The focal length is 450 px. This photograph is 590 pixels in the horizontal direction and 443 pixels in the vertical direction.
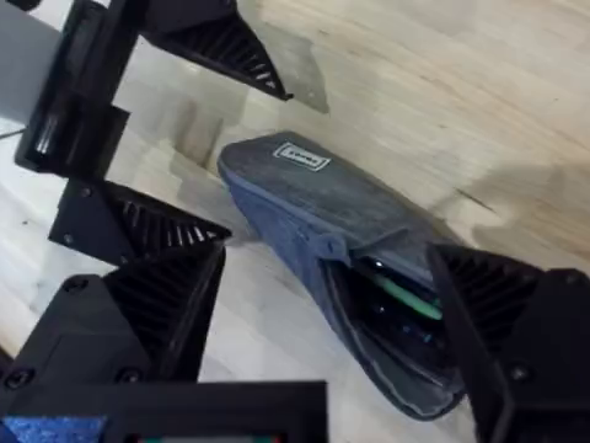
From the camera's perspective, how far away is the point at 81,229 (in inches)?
10.82

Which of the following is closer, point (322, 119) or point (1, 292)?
point (322, 119)

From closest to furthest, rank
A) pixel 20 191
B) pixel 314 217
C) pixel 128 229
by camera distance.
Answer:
pixel 314 217
pixel 128 229
pixel 20 191

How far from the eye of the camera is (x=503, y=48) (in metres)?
0.301

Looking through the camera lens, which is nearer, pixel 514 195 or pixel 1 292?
pixel 514 195

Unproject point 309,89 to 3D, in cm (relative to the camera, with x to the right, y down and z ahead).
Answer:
(1.2, -10.6, 35.8)

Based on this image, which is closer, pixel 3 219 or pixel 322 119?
pixel 322 119

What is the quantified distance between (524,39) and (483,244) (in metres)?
0.142

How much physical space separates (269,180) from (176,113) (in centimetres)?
16.4

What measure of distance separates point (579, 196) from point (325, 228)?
0.175m

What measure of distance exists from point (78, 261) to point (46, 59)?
0.257 meters

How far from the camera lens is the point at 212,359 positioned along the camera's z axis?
40.1cm

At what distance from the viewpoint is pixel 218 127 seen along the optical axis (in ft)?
1.287

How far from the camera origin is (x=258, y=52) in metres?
0.281

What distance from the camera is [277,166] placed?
30.5 cm

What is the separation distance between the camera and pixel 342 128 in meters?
0.348

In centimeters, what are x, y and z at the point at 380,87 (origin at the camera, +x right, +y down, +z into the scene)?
(6.5, -10.1, 33.6)

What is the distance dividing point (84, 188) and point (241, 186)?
92 mm

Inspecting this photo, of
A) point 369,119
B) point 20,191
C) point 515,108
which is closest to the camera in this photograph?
point 515,108

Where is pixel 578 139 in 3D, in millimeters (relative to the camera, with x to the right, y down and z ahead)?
(186, -54, 285)

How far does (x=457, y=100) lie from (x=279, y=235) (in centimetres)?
16.1

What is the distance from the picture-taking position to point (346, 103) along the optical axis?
34.6cm

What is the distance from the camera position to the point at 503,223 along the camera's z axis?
304 mm
